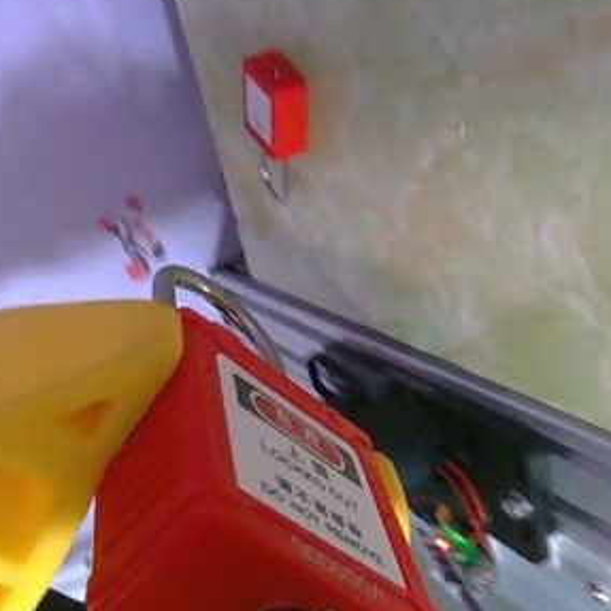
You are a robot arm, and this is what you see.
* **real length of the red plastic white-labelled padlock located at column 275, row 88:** 5.8 cm.
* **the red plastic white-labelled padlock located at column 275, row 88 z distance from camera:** 43.3 cm.
